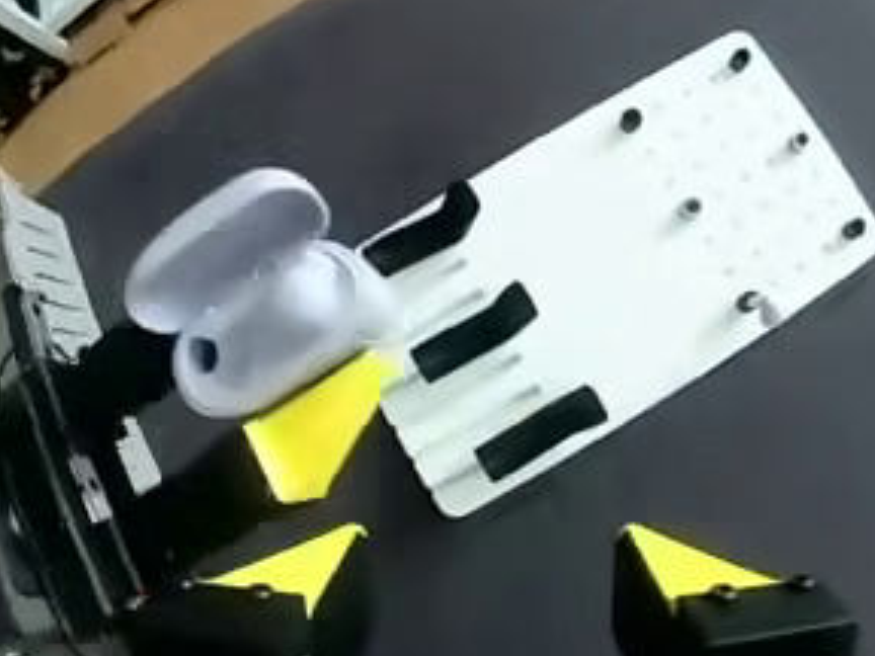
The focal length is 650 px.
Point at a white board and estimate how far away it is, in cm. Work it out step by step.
Pixel: (633, 274)
Opposite edges: (524, 147), (674, 389)
Size in the image = √((674 − 524)² + (389 − 147)²) = 285 px
True size ≈ 15.7 cm
Distance from the camera = focal length × true size / size in the image = 650 × 15.7 / 285 = 35.8 cm
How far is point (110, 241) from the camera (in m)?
0.378
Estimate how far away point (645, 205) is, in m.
0.345
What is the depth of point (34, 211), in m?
0.351
